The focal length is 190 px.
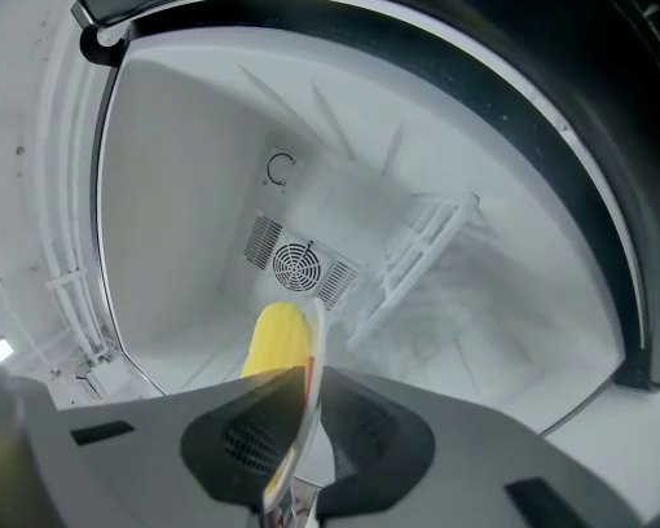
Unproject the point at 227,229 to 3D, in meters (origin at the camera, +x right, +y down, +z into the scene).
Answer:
(-0.168, -0.058, 0.295)

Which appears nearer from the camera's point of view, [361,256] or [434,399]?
[434,399]

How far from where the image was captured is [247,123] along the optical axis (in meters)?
0.195

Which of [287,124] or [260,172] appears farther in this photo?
[260,172]

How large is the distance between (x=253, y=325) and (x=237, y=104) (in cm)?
36.6

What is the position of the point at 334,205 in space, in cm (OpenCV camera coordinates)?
(0.7, -8.2, 26.8)

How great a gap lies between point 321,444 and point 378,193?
38.3 centimetres

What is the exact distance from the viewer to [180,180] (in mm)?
165

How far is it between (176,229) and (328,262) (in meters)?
0.211

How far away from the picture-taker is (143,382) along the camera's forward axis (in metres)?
0.195

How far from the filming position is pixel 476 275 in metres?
0.250

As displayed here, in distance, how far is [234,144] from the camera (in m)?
0.202

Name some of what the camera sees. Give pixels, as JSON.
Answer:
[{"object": "cob", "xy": [277, 335]}]

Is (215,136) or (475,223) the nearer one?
(475,223)

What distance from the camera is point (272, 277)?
32.7cm

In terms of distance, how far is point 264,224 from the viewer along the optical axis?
11.73 inches

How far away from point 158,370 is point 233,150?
12.90 inches

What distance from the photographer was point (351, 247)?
28.3cm
